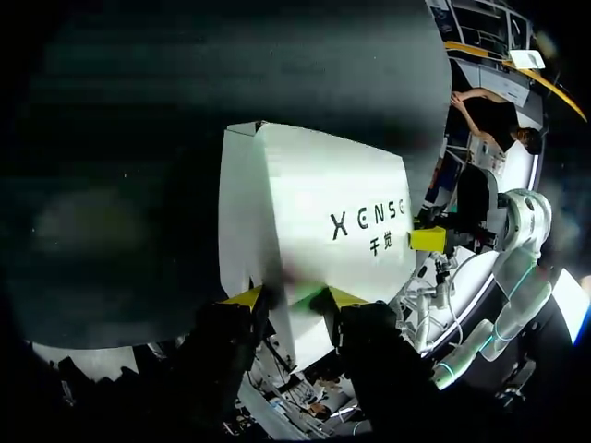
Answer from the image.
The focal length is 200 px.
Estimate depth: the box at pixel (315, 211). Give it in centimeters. 10.4 cm
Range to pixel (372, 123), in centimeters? 20.9 cm
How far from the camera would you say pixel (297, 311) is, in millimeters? 97 mm
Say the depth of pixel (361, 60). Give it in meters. 0.152 m
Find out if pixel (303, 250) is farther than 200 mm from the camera no
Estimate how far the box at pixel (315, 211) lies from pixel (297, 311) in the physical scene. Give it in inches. 2.2 in
